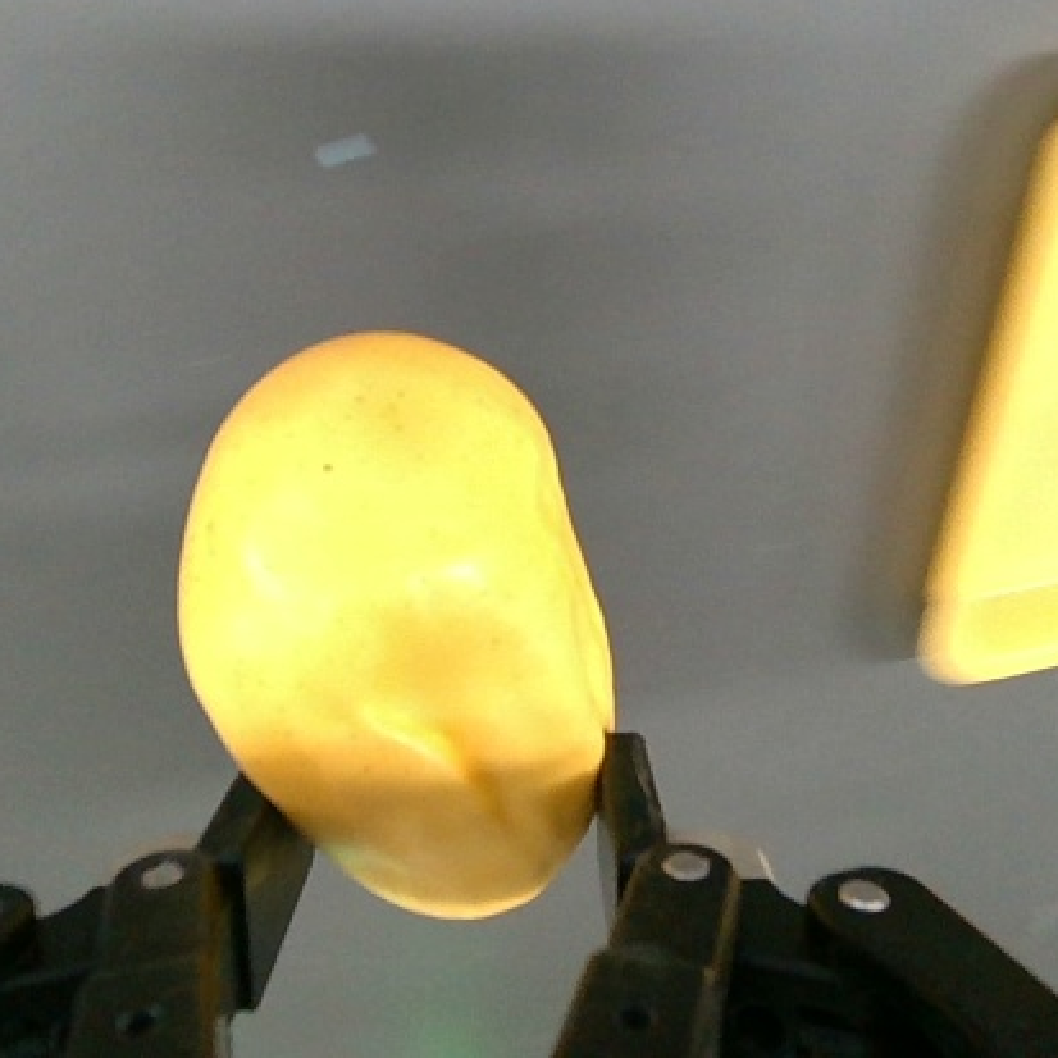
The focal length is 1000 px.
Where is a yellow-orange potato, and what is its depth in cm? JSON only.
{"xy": [390, 621], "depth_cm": 12.5}
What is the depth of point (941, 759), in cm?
50.5
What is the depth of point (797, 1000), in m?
0.104
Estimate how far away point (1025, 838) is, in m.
0.570
